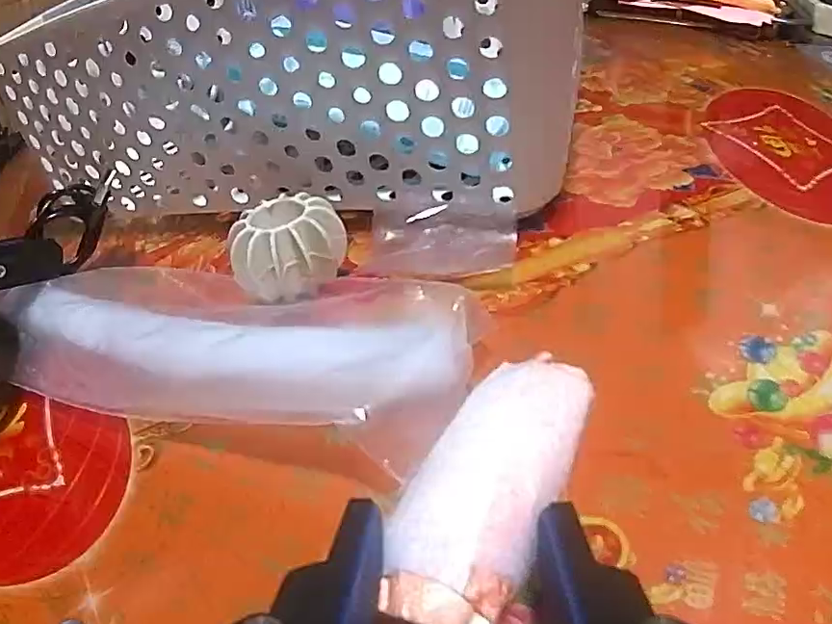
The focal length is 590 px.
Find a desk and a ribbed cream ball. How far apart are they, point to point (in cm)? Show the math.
Desk: pixel (799, 320), depth ≈ 18.9 cm
Ribbed cream ball: pixel (288, 247), depth ≈ 19.4 cm
Offset in the image plane ≈ 18.4 cm
Depth offset = 19.4 − 18.9 = 0.5 cm
Straight-line distance = √(offset in the image plane² + depth offset²) = √(18.4² + 0.5²) = 18.4 cm
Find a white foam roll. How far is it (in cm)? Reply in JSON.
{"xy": [491, 463], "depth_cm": 13.1}
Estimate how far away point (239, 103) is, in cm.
19.6
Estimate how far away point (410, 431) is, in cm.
16.6
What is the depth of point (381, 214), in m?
0.231
